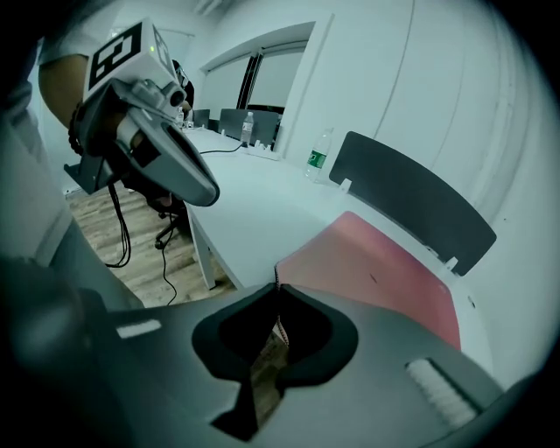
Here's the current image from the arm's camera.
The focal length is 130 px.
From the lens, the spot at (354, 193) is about 537 millimetres away.
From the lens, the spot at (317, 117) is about 620 millimetres away.
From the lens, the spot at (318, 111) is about 600 millimetres away.
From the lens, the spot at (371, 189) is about 482 millimetres away.
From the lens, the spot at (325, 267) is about 193 millimetres away.
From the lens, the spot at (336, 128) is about 580 millimetres away.
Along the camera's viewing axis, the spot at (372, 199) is 491 millimetres out.
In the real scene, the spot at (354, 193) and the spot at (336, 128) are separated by 369 millimetres, point to point.
